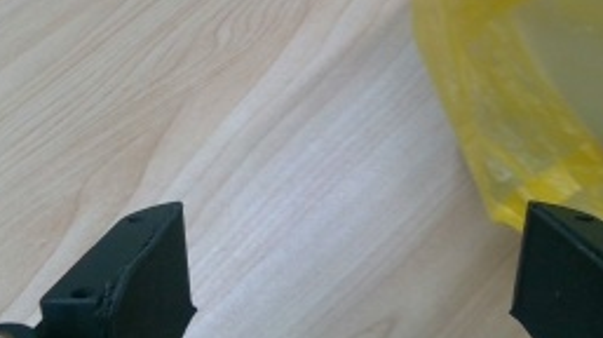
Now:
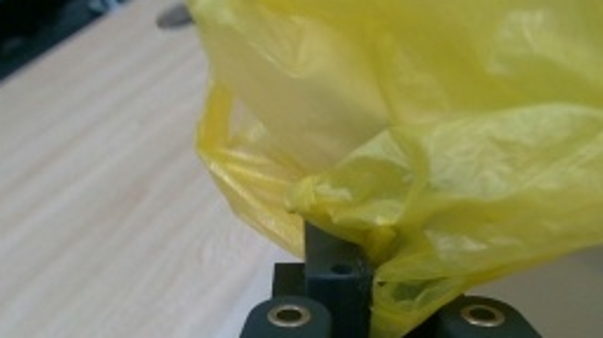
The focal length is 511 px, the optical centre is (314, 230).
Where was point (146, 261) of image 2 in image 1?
[153, 39]
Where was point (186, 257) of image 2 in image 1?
[199, 37]
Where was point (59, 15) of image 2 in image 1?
out of view
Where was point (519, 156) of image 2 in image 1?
out of view
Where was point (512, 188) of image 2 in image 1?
out of view
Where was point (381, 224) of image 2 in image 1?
out of view
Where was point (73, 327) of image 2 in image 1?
[69, 100]
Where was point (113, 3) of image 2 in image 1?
out of view
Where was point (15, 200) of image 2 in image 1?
out of view
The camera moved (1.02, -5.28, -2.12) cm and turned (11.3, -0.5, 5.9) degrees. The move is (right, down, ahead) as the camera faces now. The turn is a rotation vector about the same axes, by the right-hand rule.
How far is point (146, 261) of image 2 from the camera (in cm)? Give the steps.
Same point in image 1: (153, 39)
Lens distortion: small
Corrected for the turn = (153, 39) rotated by (-11.3, 0.5, -5.9) degrees = (153, 164)
Disparity in y = 164 − 261 = -97 px
Pixels from centre = 164 − 230 = -66 px
Depth = (focal length × move down − pixels from centre × move ahead) ÷ disparity = (511 × (-5.28) − (-66) × (-2.12)) ÷ (-97) = (-2698.08 − 139.92) ÷ (-97) = -2838 ÷ (-97) = 29.3 cm
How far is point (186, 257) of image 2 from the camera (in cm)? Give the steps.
Same point in image 1: (199, 37)
Lens distortion: small
Corrected for the turn = (199, 37) rotated by (-11.3, 0.5, -5.9) degrees = (196, 157)
Disparity in y = 157 − 257 = -100 px
Pixels from centre = 157 − 230 = -73 px
Depth = (focal length × move down − pixels from centre × move ahead) ÷ disparity = (511 × (-5.28) − (-73) × (-2.12)) ÷ (-100) = (-2698.08 − 154.76) ÷ (-100) = -2852.84 ÷ (-100) = 28.5 cm
